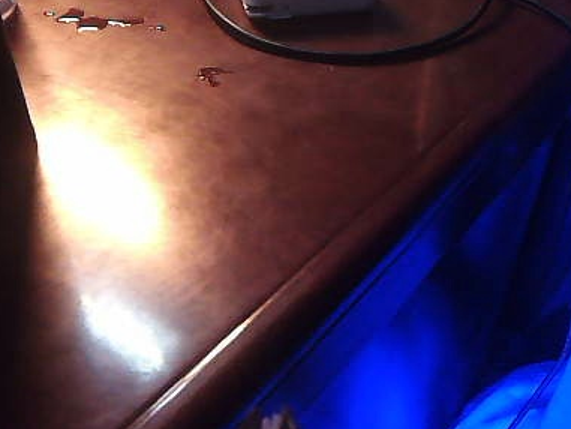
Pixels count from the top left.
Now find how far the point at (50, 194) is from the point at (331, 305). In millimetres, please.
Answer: 123
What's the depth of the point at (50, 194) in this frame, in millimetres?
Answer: 284
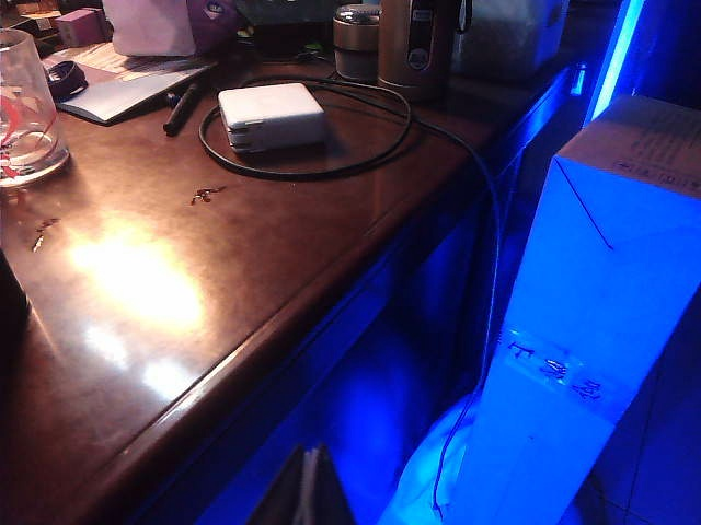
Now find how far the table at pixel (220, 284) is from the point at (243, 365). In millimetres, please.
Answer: 61
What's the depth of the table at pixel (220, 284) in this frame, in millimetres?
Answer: 281
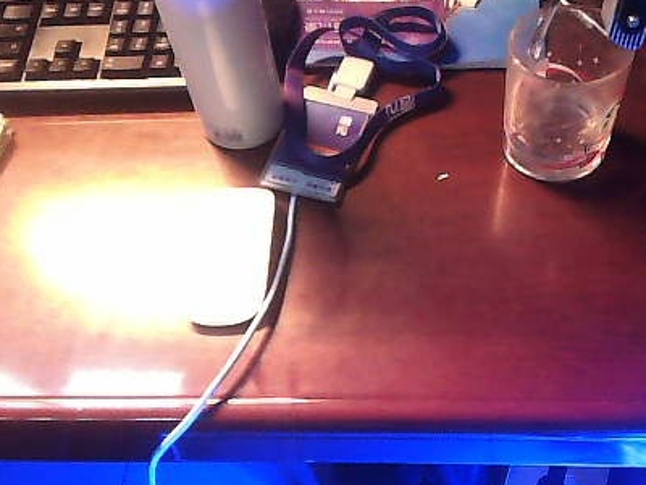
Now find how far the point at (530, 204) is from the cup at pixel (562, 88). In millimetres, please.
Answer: 88
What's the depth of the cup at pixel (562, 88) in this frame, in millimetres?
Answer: 434
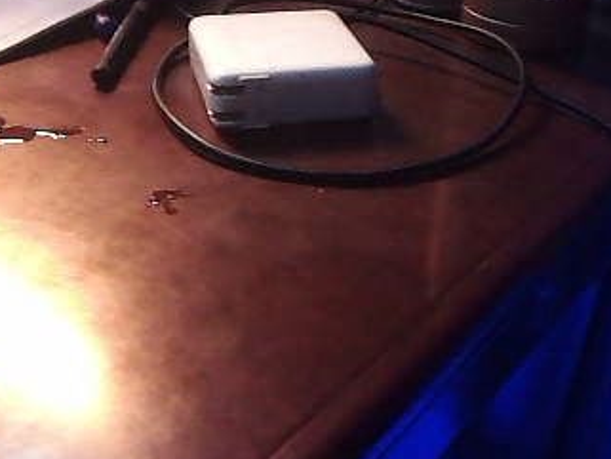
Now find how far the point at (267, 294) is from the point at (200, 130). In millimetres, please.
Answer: 125
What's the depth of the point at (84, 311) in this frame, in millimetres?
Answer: 295
